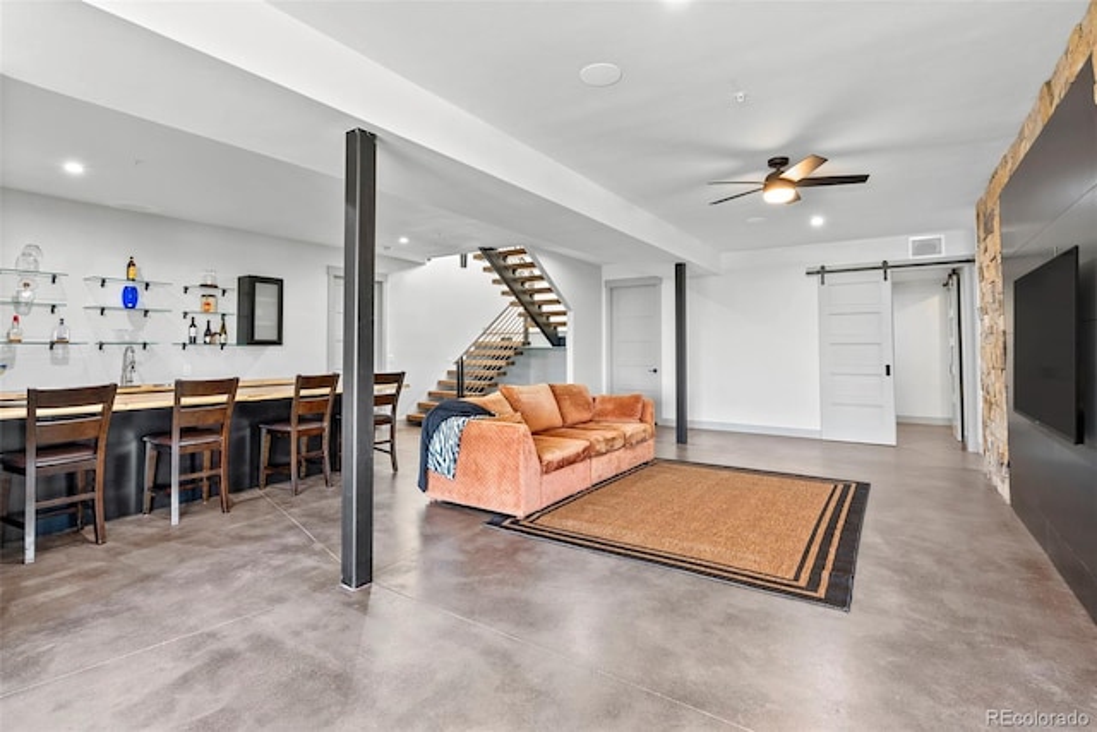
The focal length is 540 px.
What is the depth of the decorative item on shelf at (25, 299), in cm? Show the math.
Edges: (28, 279), (19, 314)
Physical size ≈ 33.1 cm
Apparent size = √((28 - 19)² + (314 - 279)²) = 36 px
Distance = focal length · physical size / apparent size = 540 · 33.1 / 36 = 496.5 cm
